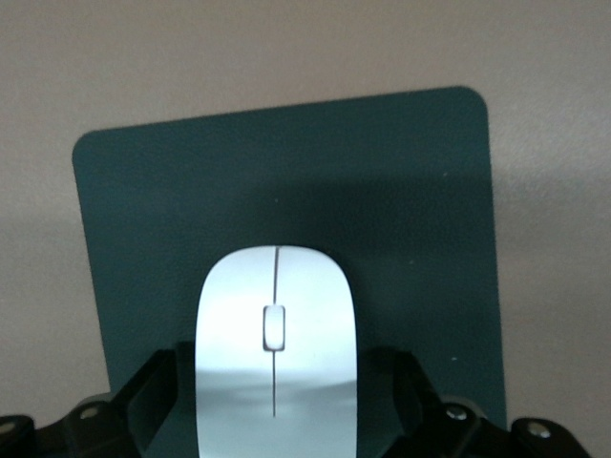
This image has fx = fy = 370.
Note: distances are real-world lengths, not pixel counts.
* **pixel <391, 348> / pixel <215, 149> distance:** 10.7 cm.
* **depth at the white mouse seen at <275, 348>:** 12.6 cm.
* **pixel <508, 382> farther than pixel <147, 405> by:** 2.8 cm.
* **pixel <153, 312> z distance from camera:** 15.2 cm.
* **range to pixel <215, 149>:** 14.6 cm.
